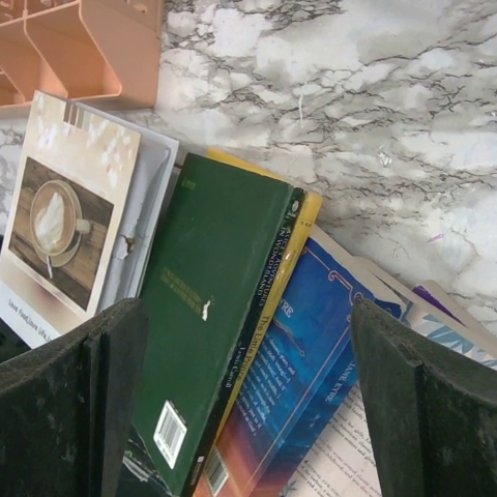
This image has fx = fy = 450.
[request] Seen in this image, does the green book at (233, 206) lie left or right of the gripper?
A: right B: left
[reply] B
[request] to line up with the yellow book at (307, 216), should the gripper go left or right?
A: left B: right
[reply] B
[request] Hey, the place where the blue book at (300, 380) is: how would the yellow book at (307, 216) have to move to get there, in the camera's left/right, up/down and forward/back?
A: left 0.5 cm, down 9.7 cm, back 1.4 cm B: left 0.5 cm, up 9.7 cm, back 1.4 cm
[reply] A
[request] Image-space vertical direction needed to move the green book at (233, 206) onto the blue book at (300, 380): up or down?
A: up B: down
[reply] B
